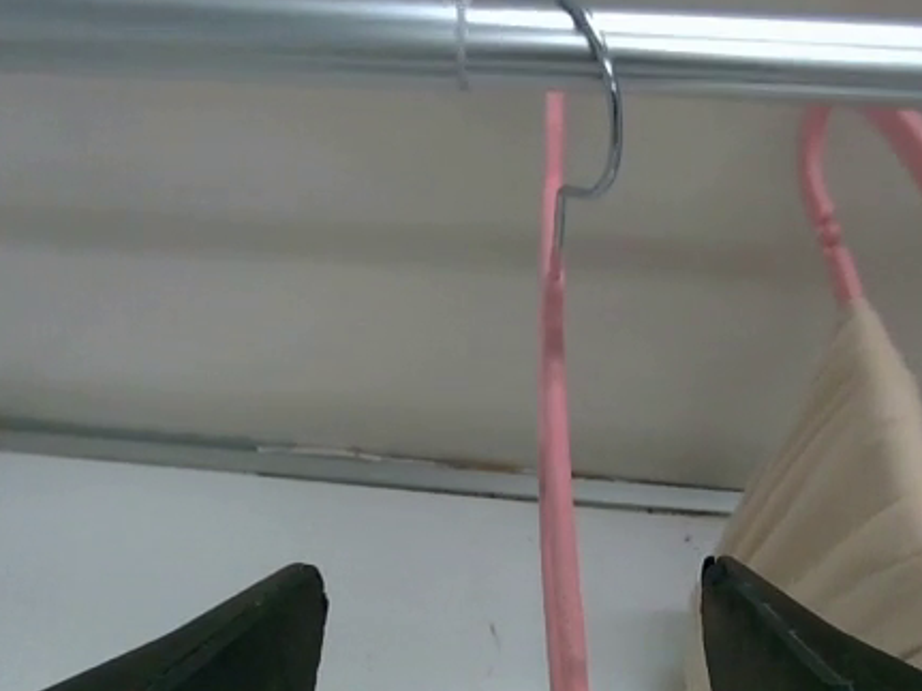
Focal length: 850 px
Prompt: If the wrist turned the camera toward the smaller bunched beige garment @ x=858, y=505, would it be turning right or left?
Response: right

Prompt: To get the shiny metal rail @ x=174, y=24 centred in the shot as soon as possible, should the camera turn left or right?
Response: left

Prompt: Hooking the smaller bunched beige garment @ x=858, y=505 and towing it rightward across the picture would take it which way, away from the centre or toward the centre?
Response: away from the centre

